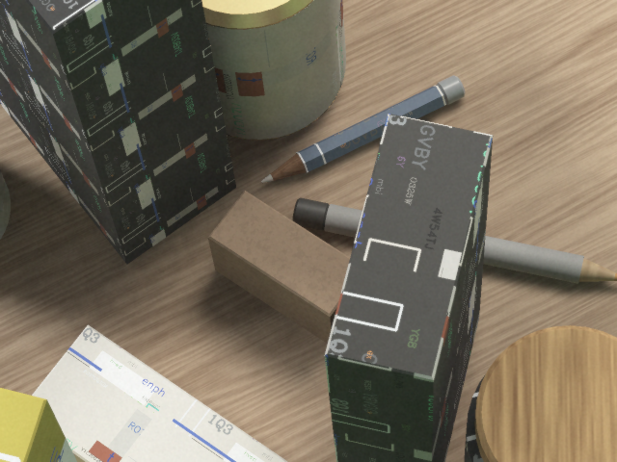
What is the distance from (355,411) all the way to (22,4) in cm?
18.0

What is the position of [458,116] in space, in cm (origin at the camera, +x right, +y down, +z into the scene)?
(6.4, -4.9, 95.8)

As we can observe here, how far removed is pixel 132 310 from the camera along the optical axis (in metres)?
0.930

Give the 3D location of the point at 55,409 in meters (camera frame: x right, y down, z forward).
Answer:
(-0.099, 0.070, 0.879)

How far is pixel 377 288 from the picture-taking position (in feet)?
2.416

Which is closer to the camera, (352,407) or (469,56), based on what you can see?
(352,407)

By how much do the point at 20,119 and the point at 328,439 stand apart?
0.617 ft

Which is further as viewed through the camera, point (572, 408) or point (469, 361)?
point (469, 361)

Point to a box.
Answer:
[410,295]

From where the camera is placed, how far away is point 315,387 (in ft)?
2.998

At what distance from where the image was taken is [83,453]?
87.2cm

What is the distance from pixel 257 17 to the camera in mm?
858

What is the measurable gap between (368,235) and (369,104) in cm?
22.5

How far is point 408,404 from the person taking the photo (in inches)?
29.70

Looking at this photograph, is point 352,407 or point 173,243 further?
point 173,243

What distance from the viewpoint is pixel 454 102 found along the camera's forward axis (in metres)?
0.960

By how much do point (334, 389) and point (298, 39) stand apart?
7.00 inches

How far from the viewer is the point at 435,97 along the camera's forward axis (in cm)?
95.1
